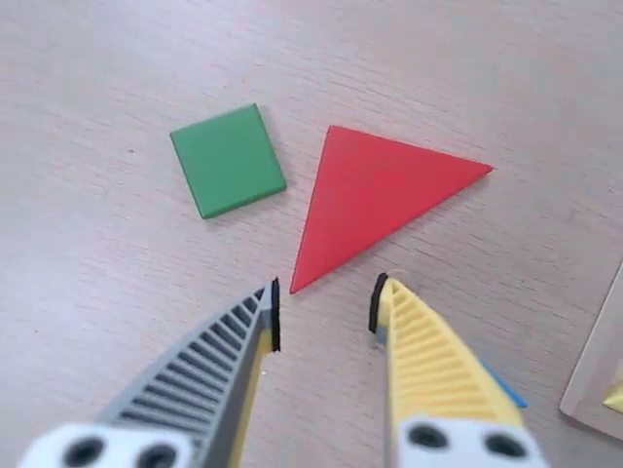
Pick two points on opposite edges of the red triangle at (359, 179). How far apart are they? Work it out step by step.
Physical size ≈ 4.9 cm
Opposite edges: (328, 129), (392, 231)
Size in pixels = √((392 - 328)² + (231 - 129)²) = 120 px
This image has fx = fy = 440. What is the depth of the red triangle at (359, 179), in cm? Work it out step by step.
Distance = focal length · physical size / size in pixels = 440 · 4.9 / 120 = 18.0 cm
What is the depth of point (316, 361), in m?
0.182
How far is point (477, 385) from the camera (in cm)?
8.9
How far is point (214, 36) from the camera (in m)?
0.181
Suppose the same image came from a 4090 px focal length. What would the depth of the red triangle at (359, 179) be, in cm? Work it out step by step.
Distance = focal length · physical size / size in pixels = 4090 · 4.9 / 120 = 167.0 cm
